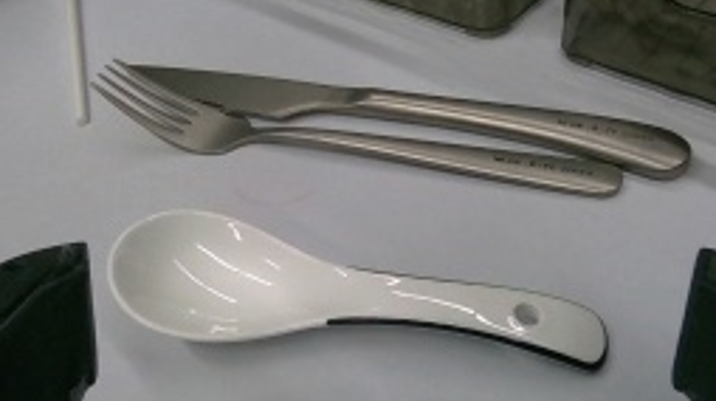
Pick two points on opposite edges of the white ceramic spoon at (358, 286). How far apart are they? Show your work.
Actual span ≈ 12.7 cm
Edge pixels: (107, 269), (577, 302)
Span in the image = √((577 − 107)² + (302 − 269)²) = 471 px
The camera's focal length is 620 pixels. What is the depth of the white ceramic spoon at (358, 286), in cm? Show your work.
Distance = focal length × actual span / span in the image = 620 × 12.7 / 471 = 16.7 cm
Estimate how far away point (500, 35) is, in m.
0.242
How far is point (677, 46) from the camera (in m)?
0.191
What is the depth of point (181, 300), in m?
0.177
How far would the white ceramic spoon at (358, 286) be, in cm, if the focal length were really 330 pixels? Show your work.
Distance = focal length × actual span / span in the image = 330 × 12.7 / 471 = 8.9 cm
